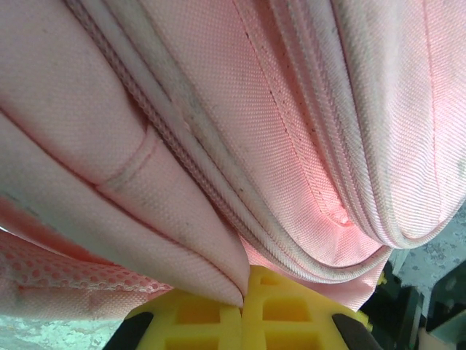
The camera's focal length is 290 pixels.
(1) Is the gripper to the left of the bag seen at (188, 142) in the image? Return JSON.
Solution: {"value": false}
